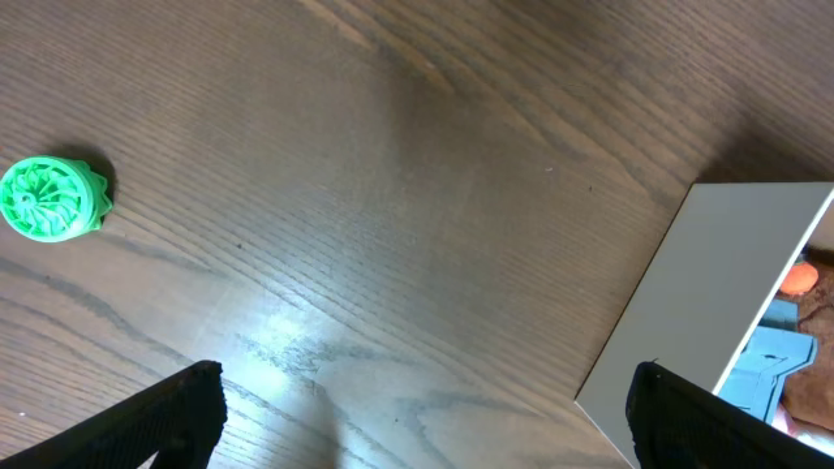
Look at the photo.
[request] How far are the gripper fingertips from the round green toy (metres)?
[reply] 0.272
[request] Which way should I jog the tool to line it up with the box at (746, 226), left or right?
[reply] right
[request] How far does the hand need to go straight ahead to be even with the box (metres)?
[reply] 0.154
